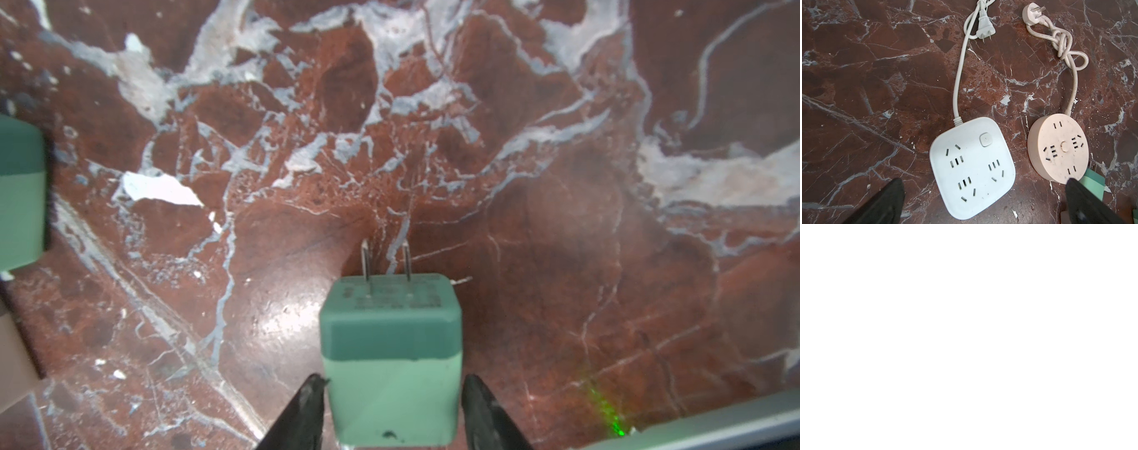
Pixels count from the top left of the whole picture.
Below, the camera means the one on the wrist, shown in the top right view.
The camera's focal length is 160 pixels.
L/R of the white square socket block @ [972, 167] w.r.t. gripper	Left.
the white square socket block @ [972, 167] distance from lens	19.8 centimeters.
